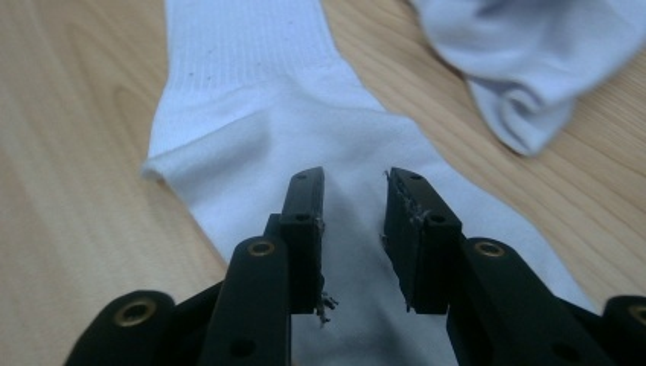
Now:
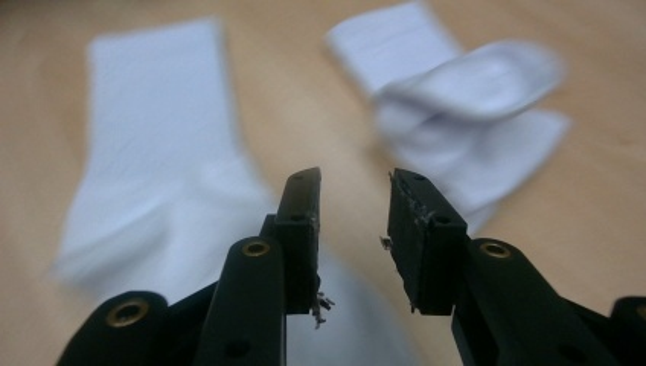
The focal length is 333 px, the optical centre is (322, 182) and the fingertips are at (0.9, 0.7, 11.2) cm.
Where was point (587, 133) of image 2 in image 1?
out of view
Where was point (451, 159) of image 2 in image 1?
[519, 54]
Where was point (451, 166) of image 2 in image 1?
[518, 63]
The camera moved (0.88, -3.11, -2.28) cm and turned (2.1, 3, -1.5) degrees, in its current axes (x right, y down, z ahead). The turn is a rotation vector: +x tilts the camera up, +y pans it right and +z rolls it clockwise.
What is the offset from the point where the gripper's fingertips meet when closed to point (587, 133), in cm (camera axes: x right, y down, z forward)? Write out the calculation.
Match in image 1: out of view, so can't triangulate
Depth by eye ≈ 18.3 cm
Right of the camera ≈ 14.8 cm
Down from the camera ≈ -2.7 cm
From the fingertips = (right, down, depth) - fingertips = (14.8, -2.7, 18.3) - (0.9, 0.7, 11.2) = (13.9, -3.4, 7.1) cm
Between the fingers? no
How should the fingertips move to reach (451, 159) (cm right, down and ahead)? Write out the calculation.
Match in image 1: (519, 54)
Lens distortion: small
With the camera's turn undone = (519, 54) rotated by (-2.1, -3, 1.5) degrees = (497, 76)
Parallax in y = 76 - 159 = -83 px
Pixels from centre = 76 - 182 = -106 px
Depth = (focal length * move down - pixels from centre * move ahead) / parallax = (333 * (-3.11) - (-106) * (-2.28)) / (-83) = (-1035.63 - 241.68) / (-83) = -1277.31 / (-83) = 15.4 cm
Right of the camera = (x - centre x) * depth / focal length = (451 - 322) * 15.4 / 333 = 6.0 cm
Down from the camera = (y - centre y) * depth / focal length = (159 - 182) * 15.4 / 333 = -1.1 cm
From the fingertips = (right, down, depth) - fingertips = (6.0, -1.1, 15.4) - (0.9, 0.7, 11.2) = (5.1, -1.8, 4.2) cm
Between the fingers? no
